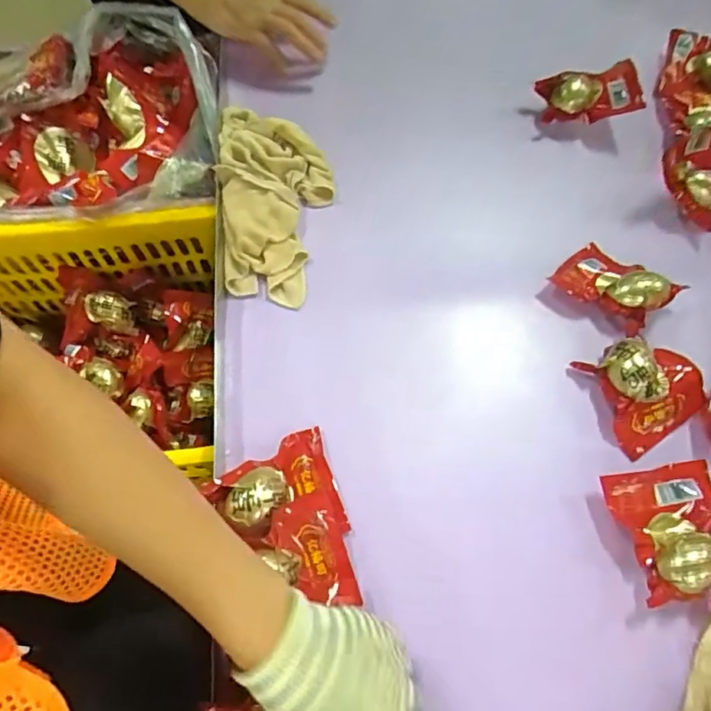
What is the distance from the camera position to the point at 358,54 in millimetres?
1144

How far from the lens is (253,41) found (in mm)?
671

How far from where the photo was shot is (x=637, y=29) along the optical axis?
106.5 cm

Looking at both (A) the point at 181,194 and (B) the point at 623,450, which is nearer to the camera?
(B) the point at 623,450

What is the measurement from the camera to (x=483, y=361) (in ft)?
1.812

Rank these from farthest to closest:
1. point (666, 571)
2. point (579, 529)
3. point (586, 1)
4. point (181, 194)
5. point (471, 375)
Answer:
point (586, 1)
point (181, 194)
point (471, 375)
point (579, 529)
point (666, 571)

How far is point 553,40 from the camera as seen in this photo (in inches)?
43.29

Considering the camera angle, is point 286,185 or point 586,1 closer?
point 286,185

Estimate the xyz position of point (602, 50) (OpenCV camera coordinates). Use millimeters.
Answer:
(497, -613, 1119)

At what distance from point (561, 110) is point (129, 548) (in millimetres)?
644

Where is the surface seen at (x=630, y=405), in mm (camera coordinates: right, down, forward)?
(250, 46, 504)

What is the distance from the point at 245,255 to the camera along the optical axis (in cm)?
57.3

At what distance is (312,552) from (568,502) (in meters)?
0.232

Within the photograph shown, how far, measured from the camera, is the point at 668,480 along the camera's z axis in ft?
1.568

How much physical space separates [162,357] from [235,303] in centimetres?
18.2

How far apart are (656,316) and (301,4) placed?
1.704 ft

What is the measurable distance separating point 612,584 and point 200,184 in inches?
22.78

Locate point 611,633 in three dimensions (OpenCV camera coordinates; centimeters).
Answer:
(21.0, 22.8, 45.6)

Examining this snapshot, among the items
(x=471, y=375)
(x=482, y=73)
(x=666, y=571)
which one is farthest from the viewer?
(x=482, y=73)

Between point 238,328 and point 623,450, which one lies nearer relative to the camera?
point 623,450

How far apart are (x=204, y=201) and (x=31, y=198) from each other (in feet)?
0.661

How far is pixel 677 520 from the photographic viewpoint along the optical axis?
0.473 metres

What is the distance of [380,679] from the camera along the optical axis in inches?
13.48
